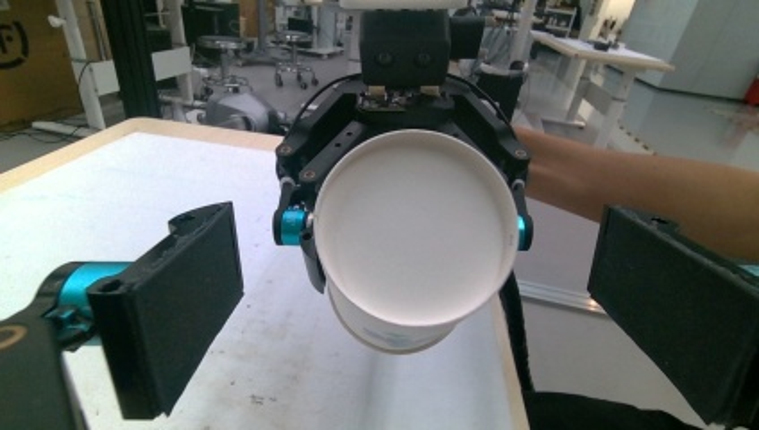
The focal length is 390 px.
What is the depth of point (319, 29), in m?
4.30
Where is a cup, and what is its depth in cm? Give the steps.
Location: (451, 212)
Edges: (320, 263), (516, 212)
Span in pixels = √((516 - 320)² + (263 - 212)²) = 203 px
Physical span ≈ 6.0 cm
Distance = focal length · physical span / span in pixels = 390 · 6.0 / 203 = 11.5 cm
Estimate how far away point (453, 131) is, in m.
0.20
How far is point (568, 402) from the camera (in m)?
0.38
